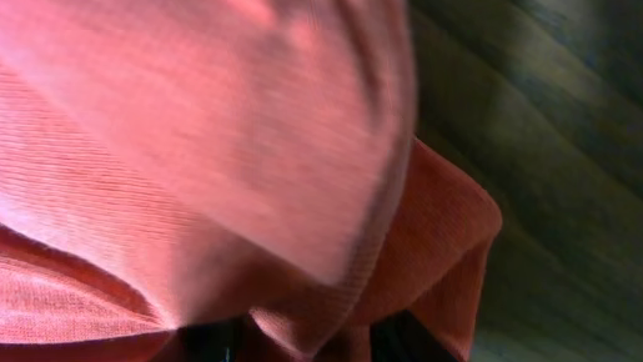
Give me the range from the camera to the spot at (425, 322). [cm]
9.2 centimeters
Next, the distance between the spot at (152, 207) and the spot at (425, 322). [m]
0.064 meters
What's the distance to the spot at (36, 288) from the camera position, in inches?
3.5 inches
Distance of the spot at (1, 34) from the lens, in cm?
7.5 centimeters
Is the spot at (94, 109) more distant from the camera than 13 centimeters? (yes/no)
no
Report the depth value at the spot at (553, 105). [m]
0.089 meters
